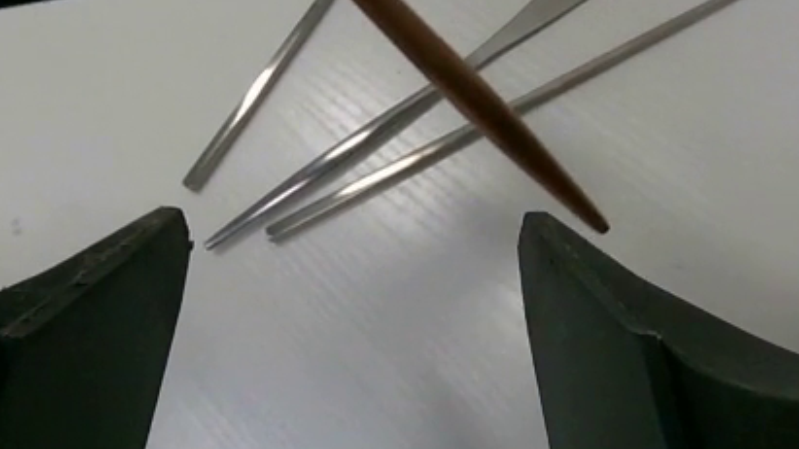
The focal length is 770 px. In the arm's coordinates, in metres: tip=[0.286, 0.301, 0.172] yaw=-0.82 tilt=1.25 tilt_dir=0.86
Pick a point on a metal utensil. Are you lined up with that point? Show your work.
Metal utensil: at (312, 18)
Spot straight below the gripper: (492, 322)
Error right in the picture: about -0.075 m
Error up in the picture: about 0.137 m
Picture right, in the arm's axes = (cos(yaw), sin(yaw)) = (cos(-0.82), sin(-0.82)) = (0.682, -0.731)
Picture up, in the arm's axes = (-sin(yaw), cos(yaw)) = (0.731, 0.682)
Move = error right * picture right + error up * picture up = -0.075 * (0.682, -0.731) + 0.137 * (0.731, 0.682) = (0.049, 0.148) m
Goal = tip + move = (0.286, 0.301) + (0.049, 0.148) = (0.335, 0.449) m
Distance to move = sqrt(0.049^2 + 0.148^2) = 0.156 m
Lined up (within 0.02 m)? 0.156 >= 0.02, so no
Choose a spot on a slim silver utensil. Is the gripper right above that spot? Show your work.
Slim silver utensil: at (450, 144)
Spot straight below the gripper: (492, 322)
Error right in the picture: about -0.014 m
Error up in the picture: about 0.070 m
Picture right, in the arm's axes = (cos(yaw), sin(yaw)) = (cos(-0.82), sin(-0.82)) = (0.682, -0.731)
Picture up, in the arm's axes = (-sin(yaw), cos(yaw)) = (0.731, 0.682)
Move = error right * picture right + error up * picture up = -0.014 * (0.682, -0.731) + 0.070 * (0.731, 0.682) = (0.042, 0.058) m
Goal = tip + move = (0.286, 0.301) + (0.042, 0.058) = (0.328, 0.359) m
Distance to move = sqrt(0.042^2 + 0.058^2) = 0.072 m
Lined up (within 0.02 m)? 0.072 >= 0.02, so no
